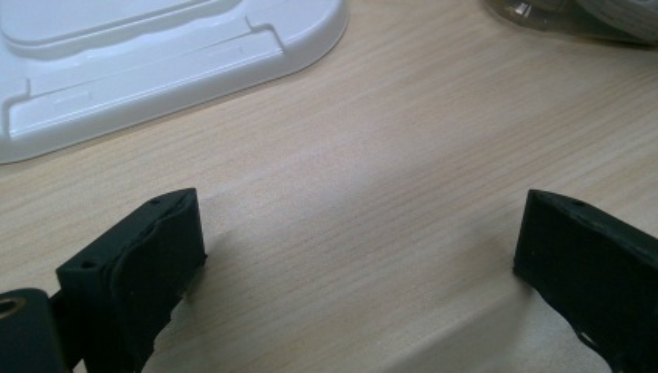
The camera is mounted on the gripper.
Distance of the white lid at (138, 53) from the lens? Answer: 4.9 inches
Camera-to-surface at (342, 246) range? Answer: 4.0 inches
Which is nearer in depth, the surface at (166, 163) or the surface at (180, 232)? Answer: the surface at (180, 232)
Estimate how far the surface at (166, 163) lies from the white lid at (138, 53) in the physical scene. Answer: 1.8 inches
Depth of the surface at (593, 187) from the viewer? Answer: 4.3 inches
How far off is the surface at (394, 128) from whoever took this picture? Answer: 4.7 inches
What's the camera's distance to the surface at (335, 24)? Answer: 5.2 inches
